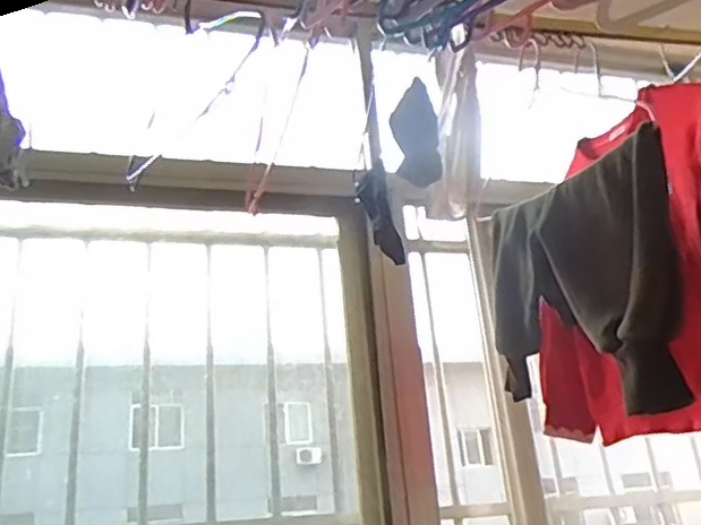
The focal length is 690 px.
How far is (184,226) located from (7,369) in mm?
428

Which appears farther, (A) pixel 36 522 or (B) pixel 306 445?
(B) pixel 306 445

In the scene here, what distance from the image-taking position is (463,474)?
1.403m

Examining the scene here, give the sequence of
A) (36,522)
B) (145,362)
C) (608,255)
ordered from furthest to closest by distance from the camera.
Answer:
1. (145,362)
2. (36,522)
3. (608,255)

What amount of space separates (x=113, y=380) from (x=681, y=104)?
1032mm

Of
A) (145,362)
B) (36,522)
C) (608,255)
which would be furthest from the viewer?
(145,362)

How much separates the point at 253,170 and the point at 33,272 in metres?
0.477

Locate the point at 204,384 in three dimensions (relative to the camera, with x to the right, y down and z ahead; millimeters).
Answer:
(-281, 234, 1315)

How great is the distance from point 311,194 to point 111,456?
0.628 meters

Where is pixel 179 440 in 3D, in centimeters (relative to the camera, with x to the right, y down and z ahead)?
(-31.6, 33.0, 126.2)

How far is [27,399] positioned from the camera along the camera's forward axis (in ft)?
4.030

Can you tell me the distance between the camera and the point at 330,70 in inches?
61.40

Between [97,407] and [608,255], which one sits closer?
[608,255]

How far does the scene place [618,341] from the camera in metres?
0.707

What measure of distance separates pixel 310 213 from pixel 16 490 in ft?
2.448

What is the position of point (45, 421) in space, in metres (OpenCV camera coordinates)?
(-0.548, 0.286, 1.223)

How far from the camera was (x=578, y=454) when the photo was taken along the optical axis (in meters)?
1.478

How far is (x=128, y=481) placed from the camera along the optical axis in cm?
121.8

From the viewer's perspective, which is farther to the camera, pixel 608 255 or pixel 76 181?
pixel 76 181

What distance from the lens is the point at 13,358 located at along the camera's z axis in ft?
4.178

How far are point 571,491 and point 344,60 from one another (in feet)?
3.468

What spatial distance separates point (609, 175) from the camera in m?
0.774

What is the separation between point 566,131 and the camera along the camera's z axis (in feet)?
5.902
